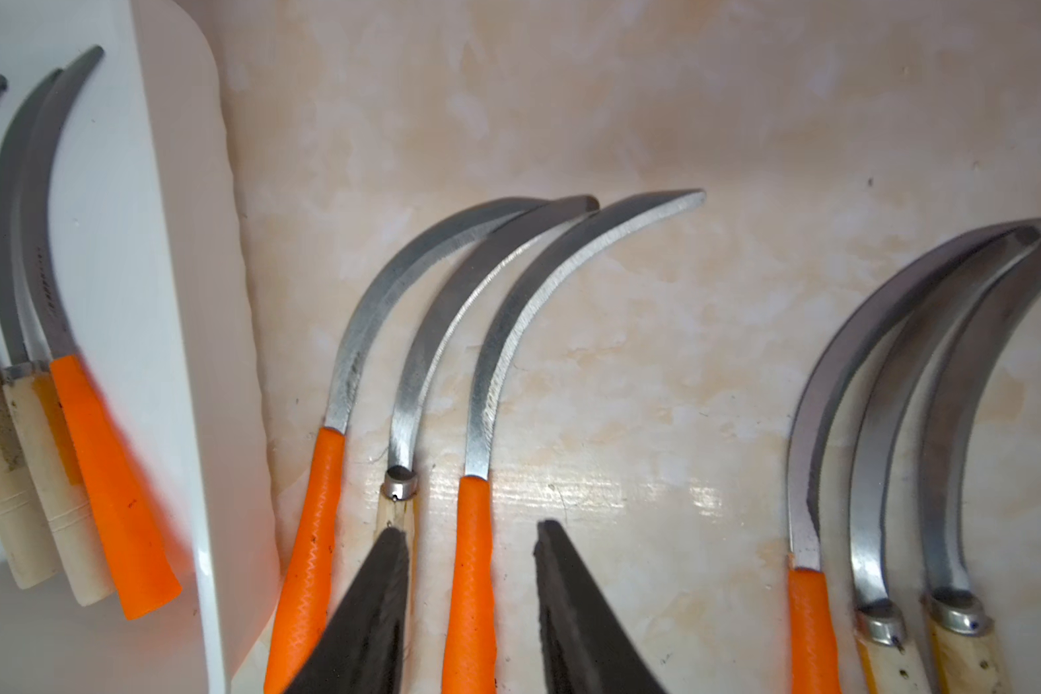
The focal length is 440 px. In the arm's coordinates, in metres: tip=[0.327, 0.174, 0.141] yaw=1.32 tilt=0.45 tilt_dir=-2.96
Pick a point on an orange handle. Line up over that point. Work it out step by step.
Orange handle: at (473, 500)
Going straight down, the gripper lands at: (527, 391)
Error right in the picture ~ -0.027 m
Error up in the picture ~ -0.053 m
Picture right, in the arm's axes = (cos(yaw), sin(yaw)) = (cos(1.32), sin(1.32)) = (0.248, 0.969)
Picture up, in the arm's axes = (-sin(yaw), cos(yaw)) = (-0.969, 0.248)
Move = error right * picture right + error up * picture up = -0.027 * (0.248, 0.969) + (-0.053) * (-0.969, 0.248) = (0.045, -0.039) m
Target = tip + move = (0.327, 0.174) + (0.045, -0.039) = (0.372, 0.135) m
Length of the move = sqrt(0.045**2 + (-0.039)**2) = 0.060 m
Lined up to begin with (within 0.02 m)? 0.060 >= 0.02, so no
